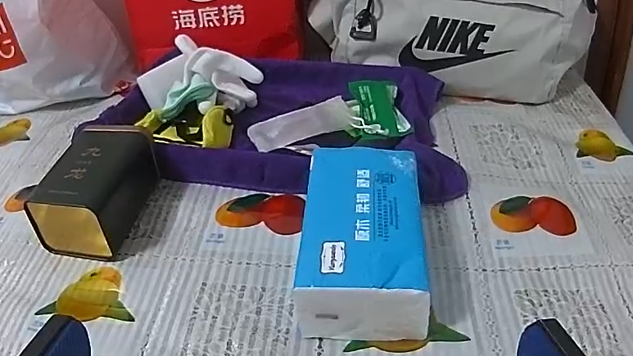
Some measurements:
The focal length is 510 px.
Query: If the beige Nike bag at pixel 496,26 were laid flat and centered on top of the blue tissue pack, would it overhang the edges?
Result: yes
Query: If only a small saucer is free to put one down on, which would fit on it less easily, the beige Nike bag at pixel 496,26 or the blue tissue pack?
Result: the beige Nike bag
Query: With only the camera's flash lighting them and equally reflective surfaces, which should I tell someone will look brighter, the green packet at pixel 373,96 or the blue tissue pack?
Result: the blue tissue pack
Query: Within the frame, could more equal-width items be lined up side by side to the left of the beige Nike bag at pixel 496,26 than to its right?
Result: yes
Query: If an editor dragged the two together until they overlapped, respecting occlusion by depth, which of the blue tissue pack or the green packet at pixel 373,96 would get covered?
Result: the green packet
